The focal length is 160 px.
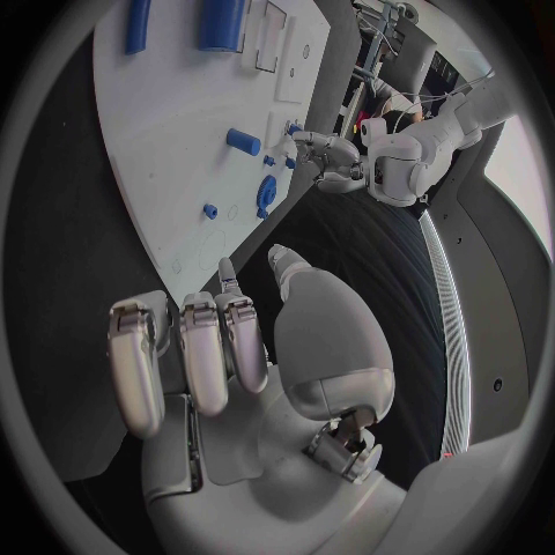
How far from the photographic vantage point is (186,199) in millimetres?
135

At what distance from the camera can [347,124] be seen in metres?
1.275

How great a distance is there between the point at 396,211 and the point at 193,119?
2.632 metres

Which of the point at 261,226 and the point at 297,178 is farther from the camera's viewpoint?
the point at 297,178

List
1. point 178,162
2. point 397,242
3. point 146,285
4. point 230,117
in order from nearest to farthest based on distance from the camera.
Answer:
point 178,162, point 230,117, point 146,285, point 397,242

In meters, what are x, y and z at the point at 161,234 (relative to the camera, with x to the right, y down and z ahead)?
(-0.109, -0.034, 0.125)

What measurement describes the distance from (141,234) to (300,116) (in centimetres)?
33.0

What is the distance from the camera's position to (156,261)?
0.439ft

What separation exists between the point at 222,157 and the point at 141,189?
9.4 cm

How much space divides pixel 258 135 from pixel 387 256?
1.527m

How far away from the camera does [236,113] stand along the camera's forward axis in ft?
0.433

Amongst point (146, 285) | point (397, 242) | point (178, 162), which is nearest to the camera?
point (178, 162)

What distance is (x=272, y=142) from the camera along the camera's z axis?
0.747 ft

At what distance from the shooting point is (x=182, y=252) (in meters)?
0.180

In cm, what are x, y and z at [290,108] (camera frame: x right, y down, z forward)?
(3.2, -25.0, 22.0)

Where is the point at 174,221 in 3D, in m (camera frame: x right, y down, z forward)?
(-0.100, -0.045, 0.134)

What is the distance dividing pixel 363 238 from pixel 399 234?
79.8cm

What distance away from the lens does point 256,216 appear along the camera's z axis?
0.333 metres

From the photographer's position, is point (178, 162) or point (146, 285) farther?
point (146, 285)

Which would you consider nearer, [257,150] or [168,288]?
[257,150]

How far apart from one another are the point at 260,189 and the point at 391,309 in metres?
1.183

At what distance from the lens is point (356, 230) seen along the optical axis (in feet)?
4.182

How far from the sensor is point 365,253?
45.72 inches
